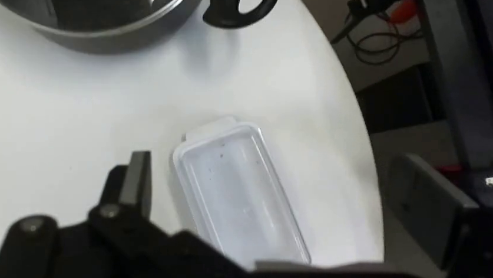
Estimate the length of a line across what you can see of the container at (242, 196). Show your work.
Real size ≈ 11.9 cm
Edges: (182, 224), (281, 184)
Size in pixels = √((281 − 182)² + (224 − 184)²) = 107 px
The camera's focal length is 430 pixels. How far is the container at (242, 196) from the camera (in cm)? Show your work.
Distance from the camera = focal length × real size ÷ size in pixels = 430 × 11.9 ÷ 107 = 47.8 cm
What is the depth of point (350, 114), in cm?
49.0
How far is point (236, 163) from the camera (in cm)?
48.4
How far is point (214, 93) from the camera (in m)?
0.50
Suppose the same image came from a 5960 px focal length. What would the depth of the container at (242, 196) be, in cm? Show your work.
Distance from the camera = focal length × real size ÷ size in pixels = 5960 × 11.9 ÷ 107 = 662.8 cm
